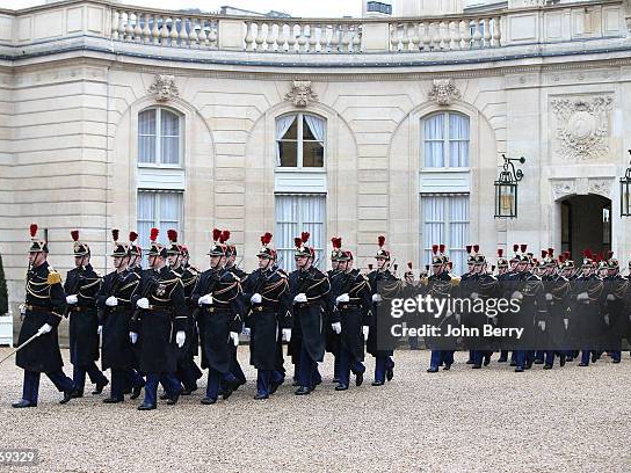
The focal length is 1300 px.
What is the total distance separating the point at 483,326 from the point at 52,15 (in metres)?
11.0

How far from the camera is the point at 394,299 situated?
67.5 ft

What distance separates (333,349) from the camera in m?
17.1

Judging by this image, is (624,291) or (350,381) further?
(624,291)

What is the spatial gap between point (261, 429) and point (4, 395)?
4.08 m

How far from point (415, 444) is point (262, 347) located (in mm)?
4394

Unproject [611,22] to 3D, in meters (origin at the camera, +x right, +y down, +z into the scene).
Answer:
(5.77, -4.17, 25.31)

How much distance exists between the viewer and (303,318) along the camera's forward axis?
16547mm

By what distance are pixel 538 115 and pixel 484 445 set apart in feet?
49.3

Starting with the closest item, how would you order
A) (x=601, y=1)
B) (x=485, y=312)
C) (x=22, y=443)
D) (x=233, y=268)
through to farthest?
(x=22, y=443) → (x=233, y=268) → (x=485, y=312) → (x=601, y=1)

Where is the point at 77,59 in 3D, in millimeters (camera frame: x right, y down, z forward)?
(-4599, -3413, 25039)

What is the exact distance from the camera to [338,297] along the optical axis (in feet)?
55.9

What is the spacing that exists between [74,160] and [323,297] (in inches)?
386

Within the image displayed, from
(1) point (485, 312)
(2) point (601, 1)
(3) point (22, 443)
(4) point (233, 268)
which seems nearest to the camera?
(3) point (22, 443)

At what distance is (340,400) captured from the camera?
15454 millimetres

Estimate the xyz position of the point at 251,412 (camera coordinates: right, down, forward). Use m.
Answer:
(-0.71, 1.93, 14.23)

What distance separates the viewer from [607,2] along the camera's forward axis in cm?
2528

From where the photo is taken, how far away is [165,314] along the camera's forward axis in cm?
1458

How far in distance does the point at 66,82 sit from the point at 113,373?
11.6 meters

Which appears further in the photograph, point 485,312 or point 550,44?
point 550,44

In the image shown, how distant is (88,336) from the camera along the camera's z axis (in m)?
15.2

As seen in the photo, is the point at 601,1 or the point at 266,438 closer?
the point at 266,438

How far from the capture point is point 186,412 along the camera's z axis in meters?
14.1
